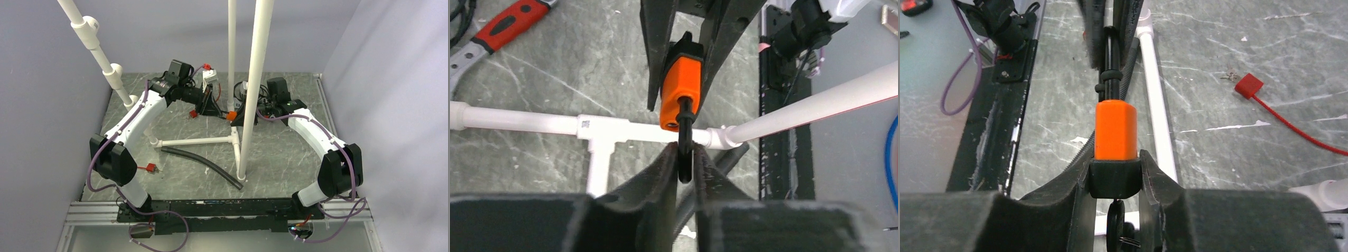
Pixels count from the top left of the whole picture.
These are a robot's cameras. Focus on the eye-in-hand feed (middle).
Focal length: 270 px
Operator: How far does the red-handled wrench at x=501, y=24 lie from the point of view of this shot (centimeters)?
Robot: That's 36.0 centimeters.
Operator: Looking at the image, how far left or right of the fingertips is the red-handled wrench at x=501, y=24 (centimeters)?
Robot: Close to 26.0 centimeters left.
